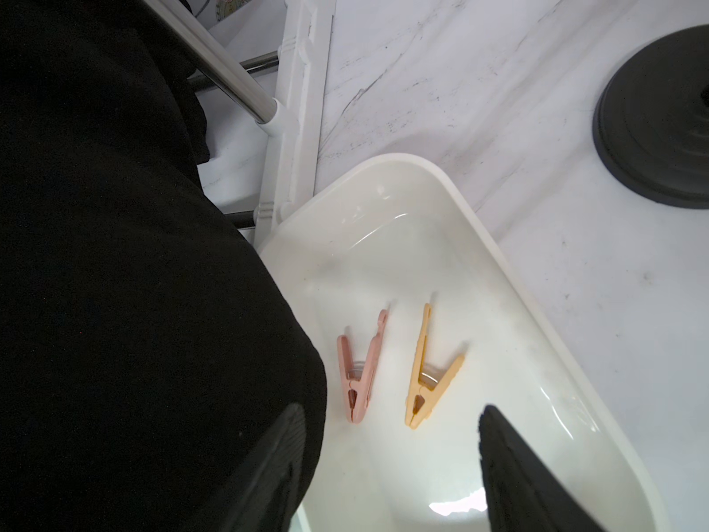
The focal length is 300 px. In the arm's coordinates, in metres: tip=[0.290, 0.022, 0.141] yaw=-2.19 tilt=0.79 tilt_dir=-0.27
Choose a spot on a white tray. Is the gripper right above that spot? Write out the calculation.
White tray: pixel (452, 257)
Where the gripper would land: (447, 382)
Offset right in the image ≈ 0.007 m
Offset up in the image ≈ 0.082 m
Image right, in the arm's axes = (cos(yaw), sin(yaw)) = (cos(-2.19), sin(-2.19)) = (-0.580, -0.814)
Image up, in the arm's axes = (-sin(yaw), cos(yaw)) = (0.814, -0.580)
Move = offset right · image right + offset up · image up = 0.007 · (-0.580, -0.814) + 0.082 · (0.814, -0.580) = (0.063, -0.053) m
New position = tip + move = (0.290, 0.022) + (0.063, -0.053) = (0.353, -0.031) m
Distance to move = √(0.063² + (-0.053)²) = 0.082 m
Lined up (within 0.02 m)? 0.082 ≥ 0.02, so no
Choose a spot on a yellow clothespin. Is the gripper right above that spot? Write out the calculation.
Yellow clothespin: pixel (426, 373)
Where the gripper would land: (447, 382)
Offset right in the image ≈ -0.017 m
Offset up in the image ≈ 0.004 m
Image right, in the arm's axes = (cos(yaw), sin(yaw)) = (cos(-2.19), sin(-2.19)) = (-0.580, -0.814)
Image up, in the arm's axes = (-sin(yaw), cos(yaw)) = (0.814, -0.580)
Move = offset right · image right + offset up · image up = -0.017 · (-0.580, -0.814) + 0.004 · (0.814, -0.580) = (0.013, 0.012) m
New position = tip + move = (0.290, 0.022) + (0.013, 0.012) = (0.303, 0.034) m
Distance to move = √(0.013² + 0.012²) = 0.018 m
Lined up (within 0.02 m)? 0.018 < 0.02, so yes
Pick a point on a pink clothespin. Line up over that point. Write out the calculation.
Pink clothespin: pixel (361, 390)
Where the gripper would land: (447, 382)
Offset right in the image ≈ -0.064 m
Offset up in the image ≈ -0.009 m
Image right, in the arm's axes = (cos(yaw), sin(yaw)) = (cos(-2.19), sin(-2.19)) = (-0.580, -0.814)
Image up, in the arm's axes = (-sin(yaw), cos(yaw)) = (0.814, -0.580)
Move = offset right · image right + offset up · image up = -0.064 · (-0.580, -0.814) + (-0.009) · (0.814, -0.580) = (0.030, 0.057) m
New position = tip + move = (0.290, 0.022) + (0.030, 0.057) = (0.320, 0.079) m
Distance to move = √(0.030² + 0.057²) = 0.064 m
Lined up before moving (within 0.02 m)? 0.064 ≥ 0.02, so no
